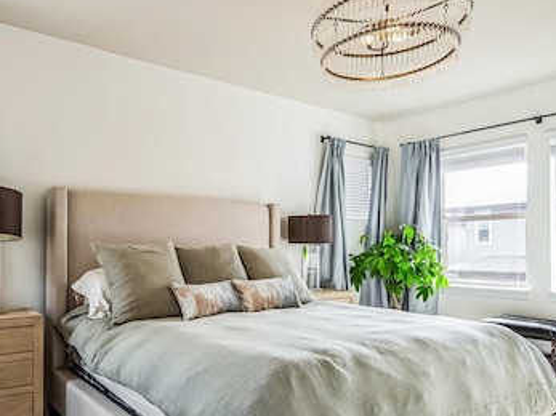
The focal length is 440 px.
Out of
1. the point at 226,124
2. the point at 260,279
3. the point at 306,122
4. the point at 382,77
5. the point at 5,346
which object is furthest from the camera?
the point at 306,122

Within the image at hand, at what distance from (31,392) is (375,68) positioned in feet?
10.1

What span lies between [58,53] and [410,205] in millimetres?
3909

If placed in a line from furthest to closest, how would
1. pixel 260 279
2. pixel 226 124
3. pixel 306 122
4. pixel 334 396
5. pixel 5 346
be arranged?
1. pixel 306 122
2. pixel 226 124
3. pixel 260 279
4. pixel 5 346
5. pixel 334 396

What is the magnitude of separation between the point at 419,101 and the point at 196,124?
248 cm

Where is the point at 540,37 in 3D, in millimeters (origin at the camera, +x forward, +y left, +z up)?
(3651, -1820, 1182)

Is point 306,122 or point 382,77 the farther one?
point 306,122

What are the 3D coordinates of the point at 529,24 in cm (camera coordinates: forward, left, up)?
(344, -164, 120)

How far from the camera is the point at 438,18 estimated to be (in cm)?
319

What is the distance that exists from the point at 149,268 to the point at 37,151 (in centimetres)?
121

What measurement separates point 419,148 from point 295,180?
1533 mm

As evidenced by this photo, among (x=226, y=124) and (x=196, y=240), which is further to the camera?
(x=226, y=124)

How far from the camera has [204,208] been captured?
11.8ft

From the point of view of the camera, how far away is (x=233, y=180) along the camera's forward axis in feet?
13.4

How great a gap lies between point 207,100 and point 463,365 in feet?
9.70

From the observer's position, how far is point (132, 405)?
1.82 m

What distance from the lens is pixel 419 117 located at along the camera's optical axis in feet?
17.8

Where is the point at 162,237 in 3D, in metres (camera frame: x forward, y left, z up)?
(3.29, 0.91, -0.24)

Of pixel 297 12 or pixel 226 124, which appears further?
pixel 226 124

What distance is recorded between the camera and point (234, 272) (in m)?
3.01

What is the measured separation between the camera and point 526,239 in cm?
462

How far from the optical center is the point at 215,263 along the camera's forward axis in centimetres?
298

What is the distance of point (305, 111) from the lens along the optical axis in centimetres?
482
